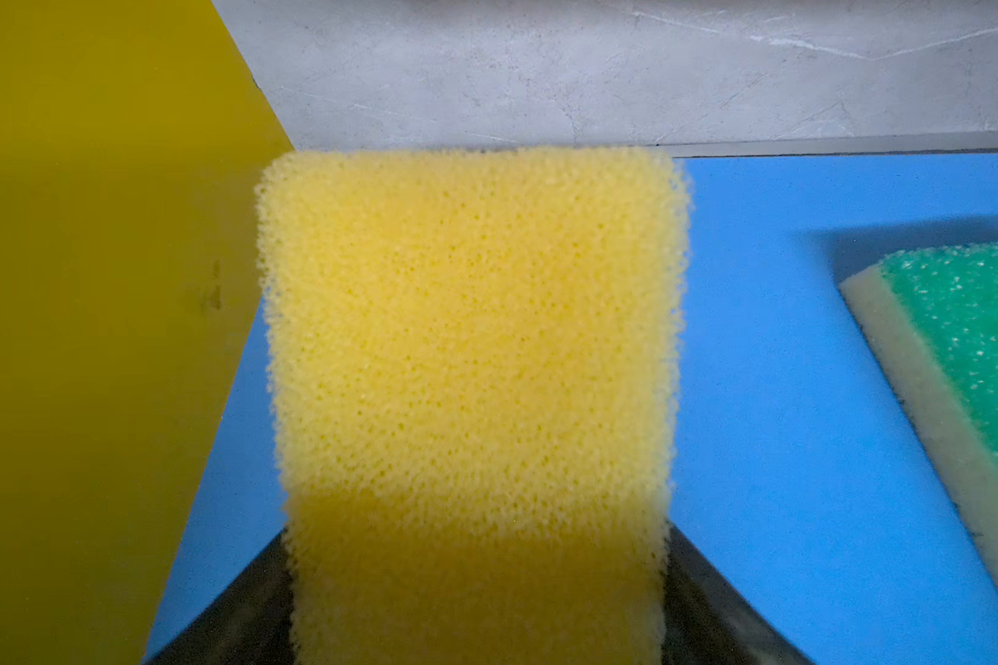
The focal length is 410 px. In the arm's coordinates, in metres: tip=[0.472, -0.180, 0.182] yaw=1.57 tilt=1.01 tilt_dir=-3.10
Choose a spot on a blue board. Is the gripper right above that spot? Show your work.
Blue board: at (776, 388)
Spot straight below the gripper: (478, 533)
Error right in the image ≈ 0.094 m
Error up in the image ≈ 0.036 m
Image right, in the arm's axes = (cos(yaw), sin(yaw)) = (cos(1.57), sin(1.57)) = (0.001, 1.000)
Image up, in the arm's axes = (-sin(yaw), cos(yaw)) = (-1.000, 0.001)
Move = error right × image right + error up × image up = 0.094 × (0.001, 1.000) + 0.036 × (-1.000, 0.001) = (-0.036, 0.094) m
Goal = tip + move = (0.472, -0.180) + (-0.036, 0.094) = (0.436, -0.086) m
Length of the move = √((-0.036)² + 0.094²) = 0.101 m
Lined up (within 0.02 m)? 0.101 ≥ 0.02, so no
